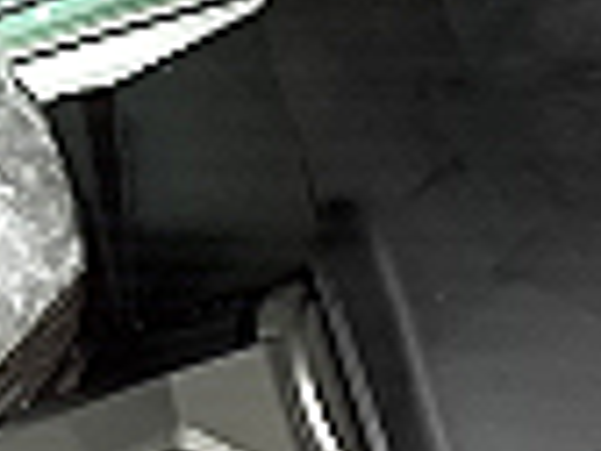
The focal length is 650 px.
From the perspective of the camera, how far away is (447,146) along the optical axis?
0.43m

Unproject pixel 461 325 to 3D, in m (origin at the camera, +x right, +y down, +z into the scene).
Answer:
(0.096, 0.060, 0.409)

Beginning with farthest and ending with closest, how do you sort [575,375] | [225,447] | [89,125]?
[89,125], [575,375], [225,447]

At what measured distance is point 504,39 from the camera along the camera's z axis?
16.61 inches

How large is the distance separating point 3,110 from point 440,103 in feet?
0.89

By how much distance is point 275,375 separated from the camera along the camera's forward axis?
0.36m

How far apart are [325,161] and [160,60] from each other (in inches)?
8.25

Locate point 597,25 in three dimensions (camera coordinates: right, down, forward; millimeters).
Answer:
(176, -121, 404)

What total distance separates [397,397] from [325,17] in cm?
26.7

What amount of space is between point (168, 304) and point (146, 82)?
0.673 ft

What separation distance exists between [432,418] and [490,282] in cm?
8.9

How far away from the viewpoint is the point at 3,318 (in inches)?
13.73

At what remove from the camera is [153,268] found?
52.1 centimetres

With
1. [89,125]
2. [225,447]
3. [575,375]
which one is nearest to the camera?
[225,447]

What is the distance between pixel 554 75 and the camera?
41.0 centimetres

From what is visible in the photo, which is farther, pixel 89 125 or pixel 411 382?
pixel 89 125

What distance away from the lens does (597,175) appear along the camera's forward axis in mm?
396

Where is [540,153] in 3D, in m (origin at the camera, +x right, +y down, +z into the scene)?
(0.143, -0.044, 0.408)

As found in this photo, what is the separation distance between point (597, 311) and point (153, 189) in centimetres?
33.7

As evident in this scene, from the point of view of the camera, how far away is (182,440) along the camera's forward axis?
0.30m

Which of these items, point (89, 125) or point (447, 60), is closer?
point (447, 60)

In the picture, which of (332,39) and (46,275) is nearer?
(46,275)

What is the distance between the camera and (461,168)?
1.386 ft
